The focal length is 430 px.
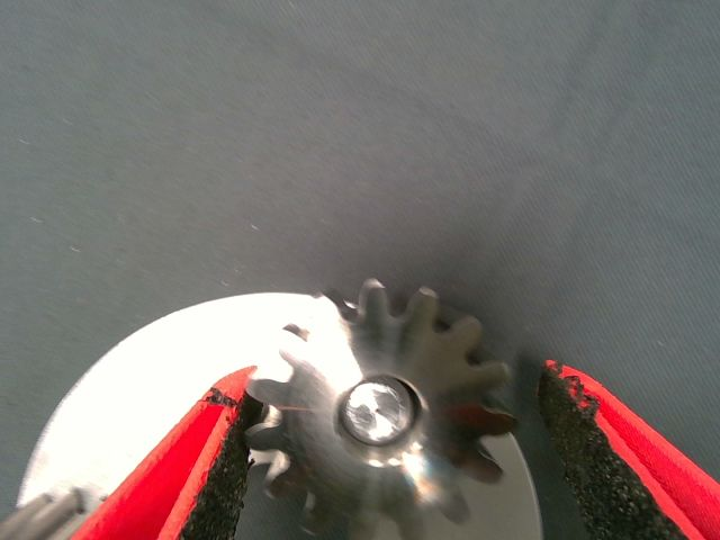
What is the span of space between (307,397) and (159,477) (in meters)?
0.03

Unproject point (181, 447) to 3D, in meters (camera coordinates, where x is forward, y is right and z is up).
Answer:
(0.066, -0.029, -0.028)

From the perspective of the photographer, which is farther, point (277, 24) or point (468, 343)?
point (277, 24)

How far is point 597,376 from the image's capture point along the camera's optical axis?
0.395ft

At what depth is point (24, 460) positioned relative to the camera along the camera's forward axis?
0.12m

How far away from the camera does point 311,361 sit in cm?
7.9

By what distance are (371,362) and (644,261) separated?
0.09m

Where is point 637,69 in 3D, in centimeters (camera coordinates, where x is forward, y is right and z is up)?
(11.6, 7.4, 5.3)

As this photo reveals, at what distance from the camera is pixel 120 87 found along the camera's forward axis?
11.5 centimetres

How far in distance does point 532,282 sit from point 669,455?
0.06 m

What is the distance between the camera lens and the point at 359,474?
77 millimetres

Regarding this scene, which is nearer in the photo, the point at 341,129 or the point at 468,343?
the point at 468,343

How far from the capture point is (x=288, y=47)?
0.12 metres

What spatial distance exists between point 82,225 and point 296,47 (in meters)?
0.07

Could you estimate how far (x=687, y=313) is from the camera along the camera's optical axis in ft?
0.40

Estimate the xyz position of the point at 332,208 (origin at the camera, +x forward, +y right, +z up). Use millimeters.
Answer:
(117, -9, 15)

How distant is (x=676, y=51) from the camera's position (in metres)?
0.12

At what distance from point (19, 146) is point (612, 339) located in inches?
6.70

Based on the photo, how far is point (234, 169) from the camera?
0.12 meters

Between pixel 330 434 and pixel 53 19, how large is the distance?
0.419ft
